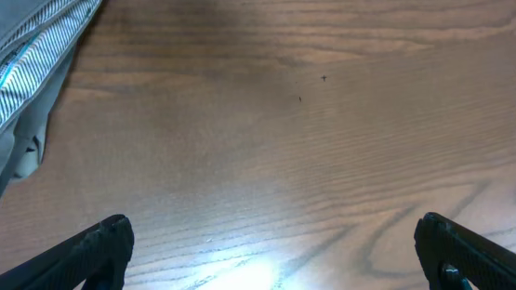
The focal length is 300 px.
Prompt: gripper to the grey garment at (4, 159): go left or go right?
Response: Left.

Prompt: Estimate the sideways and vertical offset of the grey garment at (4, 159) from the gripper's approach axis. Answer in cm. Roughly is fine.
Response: Left by 18 cm / down by 4 cm.

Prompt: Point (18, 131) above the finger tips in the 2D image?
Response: Yes.

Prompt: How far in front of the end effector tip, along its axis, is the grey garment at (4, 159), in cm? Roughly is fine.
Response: 10 cm.

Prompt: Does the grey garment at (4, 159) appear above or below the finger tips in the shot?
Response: Above.

